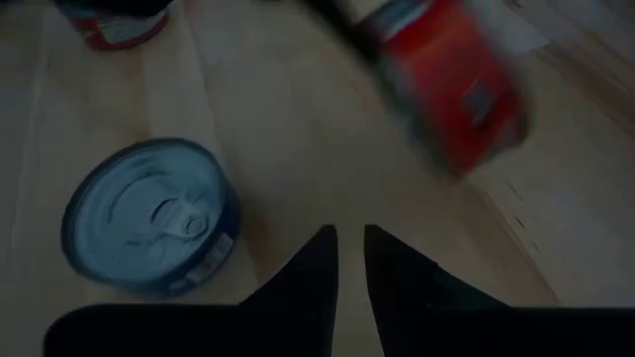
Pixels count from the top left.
**Question:** Would the blue tin go between two walls 4 cm apart?
**Answer:** nope

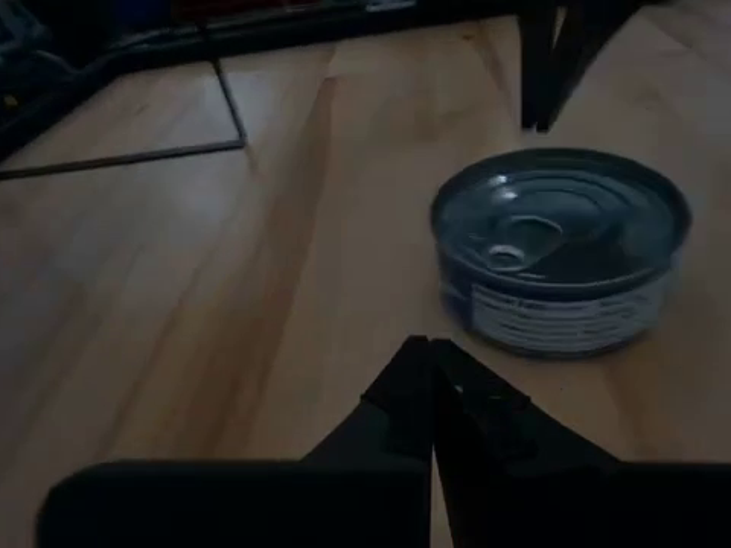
**Question:** Would the tin go between two walls 10 cm apart?
**Answer:** yep

